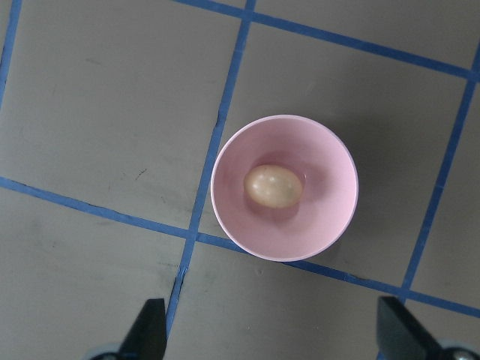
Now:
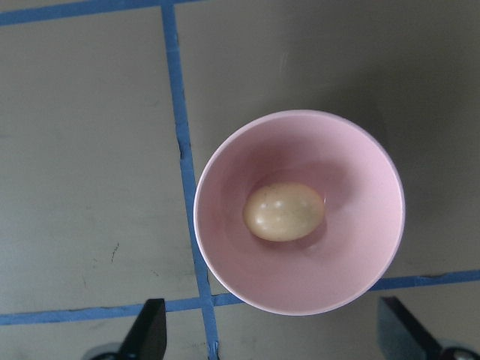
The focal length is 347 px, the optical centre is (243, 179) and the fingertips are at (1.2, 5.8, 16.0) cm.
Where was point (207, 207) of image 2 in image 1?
[223, 164]
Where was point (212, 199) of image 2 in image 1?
[229, 160]
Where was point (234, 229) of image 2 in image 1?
[234, 188]
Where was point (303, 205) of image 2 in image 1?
[288, 186]
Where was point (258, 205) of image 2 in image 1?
[258, 175]
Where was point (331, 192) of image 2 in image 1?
[310, 188]
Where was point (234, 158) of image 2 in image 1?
[254, 137]
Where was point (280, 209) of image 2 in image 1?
[272, 183]
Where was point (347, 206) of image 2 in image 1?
[317, 202]
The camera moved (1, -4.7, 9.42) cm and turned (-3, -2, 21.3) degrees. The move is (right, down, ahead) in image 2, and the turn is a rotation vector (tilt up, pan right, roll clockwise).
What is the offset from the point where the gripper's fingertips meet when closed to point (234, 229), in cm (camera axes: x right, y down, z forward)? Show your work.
Same point in image 1: (234, 188)
Lens distortion: small
With the camera's turn undone = (234, 188) rotated by (3, 2, -21.3) degrees = (246, 171)
Shift in y = 171 − 229 = -58 px
Pixels from centre = 171 − 179 = -8 px
Depth = (focal length × move down − pixels from centre × move ahead) / shift = (347 × (-4.7) − (-8) × 9.42) / (-58) = (-1630.9 − (-75.36)) / (-58) = -1555.54 / (-58) = 26.8 cm
Right of the camera = (x − centre x) × depth / focal length = (234 − 243) × 26.8 / 347 = -0.7 cm
Down from the camera = (y − centre y) × depth / focal length = (229 − 179) × 26.8 / 347 = 3.9 cm
Offset = (right, down, depth) − fingertips = (-0.7, 3.9, 26.8) − (1.2, 5.8, 16.0) = (-1.9, -1.9, 10.8) cm
Would the fingertips close on that exact spot? no
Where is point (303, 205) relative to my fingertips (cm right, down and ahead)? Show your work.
Same point in image 1: (288, 186)
Lens distortion: small
With the camera's turn undone = (288, 186) rotated by (3, 2, -21.3) degrees = (296, 149)
Shift in y = 149 − 205 = -56 px
Pixels from centre = 149 − 179 = -30 px
Depth = (focal length × move down − pixels from centre × move ahead) / shift = (347 × (-4.7) − (-30) × 9.42) / (-56) = (-1630.9 − (-282.6)) / (-56) = -1348.3 / (-56) = 24.1 cm
Right of the camera = (x − centre x) × depth / focal length = (303 − 243) × 24.1 / 347 = 4.2 cm
Down from the camera = (y − centre y) × depth / focal length = (205 − 179) × 24.1 / 347 = 1.8 cm
Offset = (right, down, depth) − fingertips = (4.2, 1.8, 24.1) − (1.2, 5.8, 16.0) = (3.0, -4.0, 8.1) cm
Would the fingertips close on that exact spot? no
